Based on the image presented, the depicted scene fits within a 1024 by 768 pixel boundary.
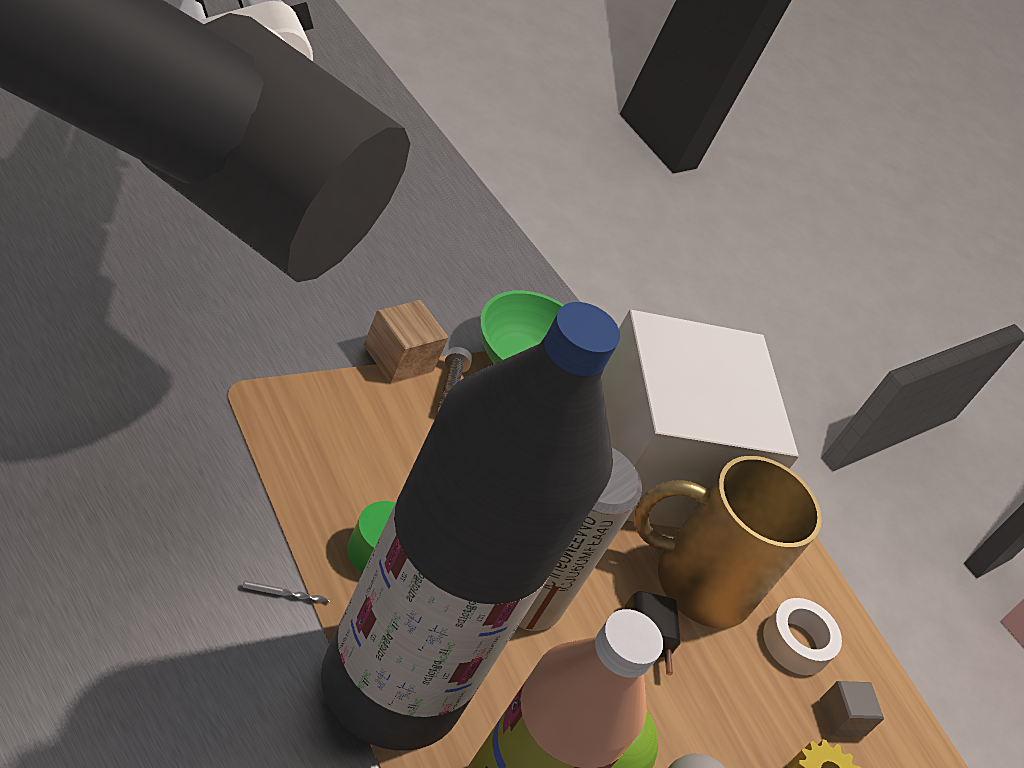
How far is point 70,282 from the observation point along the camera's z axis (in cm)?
94.8

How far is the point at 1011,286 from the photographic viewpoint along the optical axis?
305.3 cm

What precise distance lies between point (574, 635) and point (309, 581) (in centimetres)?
17.4

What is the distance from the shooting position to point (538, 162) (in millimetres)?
2759

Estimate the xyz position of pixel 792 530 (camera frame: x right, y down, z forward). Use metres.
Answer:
(0.187, 0.098, 0.928)

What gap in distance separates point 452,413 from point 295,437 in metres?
0.298

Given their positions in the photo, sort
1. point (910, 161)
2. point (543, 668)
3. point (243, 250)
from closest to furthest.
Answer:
point (543, 668)
point (243, 250)
point (910, 161)

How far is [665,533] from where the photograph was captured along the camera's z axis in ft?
3.213

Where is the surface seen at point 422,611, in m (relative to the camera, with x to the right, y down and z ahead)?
(-0.045, 0.115, 0.703)

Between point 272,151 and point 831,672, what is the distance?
0.512 metres

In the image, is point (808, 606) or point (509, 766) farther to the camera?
point (808, 606)

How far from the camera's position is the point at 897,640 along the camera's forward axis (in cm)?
222.9

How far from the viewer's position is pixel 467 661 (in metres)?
0.732

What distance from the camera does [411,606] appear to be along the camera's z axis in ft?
2.314

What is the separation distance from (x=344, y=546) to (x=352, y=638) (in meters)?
0.125

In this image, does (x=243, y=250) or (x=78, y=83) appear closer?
(x=78, y=83)

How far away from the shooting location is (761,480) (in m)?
0.932

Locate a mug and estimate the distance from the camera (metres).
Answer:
(722, 548), 0.889 metres
